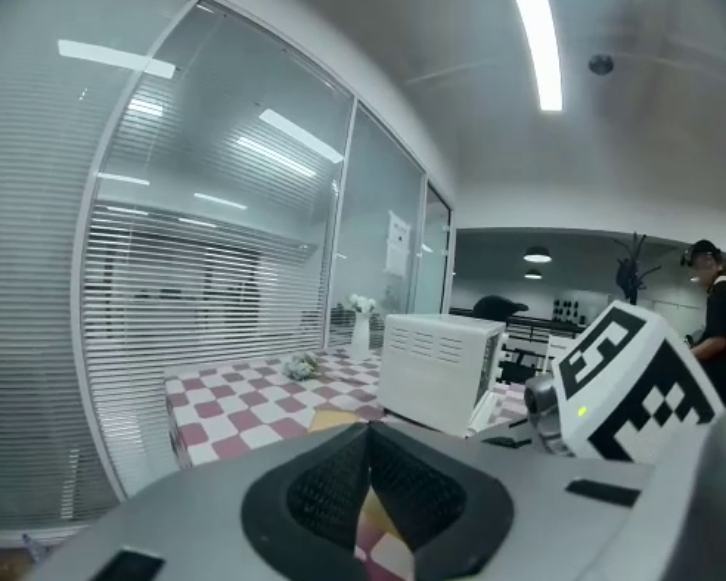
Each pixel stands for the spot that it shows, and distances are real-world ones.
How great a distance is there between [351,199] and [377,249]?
387 mm

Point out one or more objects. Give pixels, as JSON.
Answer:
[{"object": "ceiling", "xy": [449, 16]}]

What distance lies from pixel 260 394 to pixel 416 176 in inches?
81.12

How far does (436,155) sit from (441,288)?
1.523 meters

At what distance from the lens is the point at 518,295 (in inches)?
176.27

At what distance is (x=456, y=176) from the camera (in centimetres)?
268.2

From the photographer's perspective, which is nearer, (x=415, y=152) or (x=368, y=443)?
(x=368, y=443)

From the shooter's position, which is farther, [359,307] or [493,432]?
[359,307]

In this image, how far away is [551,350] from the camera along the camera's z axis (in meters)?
1.892

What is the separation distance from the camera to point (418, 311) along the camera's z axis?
2.155m

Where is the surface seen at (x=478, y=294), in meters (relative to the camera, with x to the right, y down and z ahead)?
(2.681, 0.058, 4.829)

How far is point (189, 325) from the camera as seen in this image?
0.678 m

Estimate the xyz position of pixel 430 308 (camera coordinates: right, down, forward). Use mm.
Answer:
(743, 200, 2397)

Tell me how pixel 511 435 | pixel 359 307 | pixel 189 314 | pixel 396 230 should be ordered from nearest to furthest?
pixel 511 435, pixel 189 314, pixel 359 307, pixel 396 230

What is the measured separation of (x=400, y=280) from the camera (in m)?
1.809

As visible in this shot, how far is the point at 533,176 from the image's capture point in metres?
2.214

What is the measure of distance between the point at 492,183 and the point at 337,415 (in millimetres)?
3138

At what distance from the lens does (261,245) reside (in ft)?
2.931
